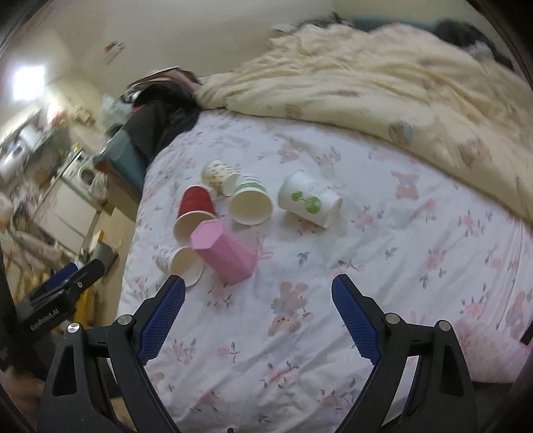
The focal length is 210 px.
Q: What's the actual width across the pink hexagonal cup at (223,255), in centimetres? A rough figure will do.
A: Approx. 5 centimetres
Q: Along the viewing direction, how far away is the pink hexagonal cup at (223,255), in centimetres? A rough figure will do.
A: Approx. 27 centimetres
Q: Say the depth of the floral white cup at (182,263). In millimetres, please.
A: Approx. 323 millimetres
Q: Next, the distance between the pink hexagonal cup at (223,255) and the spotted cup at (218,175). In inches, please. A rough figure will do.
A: Approx. 8 inches
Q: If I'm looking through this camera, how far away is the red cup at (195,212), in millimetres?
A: Approx. 328 millimetres
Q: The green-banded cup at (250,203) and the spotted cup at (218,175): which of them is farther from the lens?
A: The spotted cup
